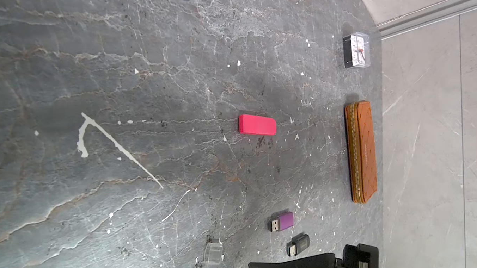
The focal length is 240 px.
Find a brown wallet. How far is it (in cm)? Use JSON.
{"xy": [358, 111], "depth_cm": 45.4}
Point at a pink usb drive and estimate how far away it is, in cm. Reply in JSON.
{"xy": [255, 124], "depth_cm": 25.1}
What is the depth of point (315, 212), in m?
0.37
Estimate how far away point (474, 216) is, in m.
0.61
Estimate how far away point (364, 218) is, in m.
0.56
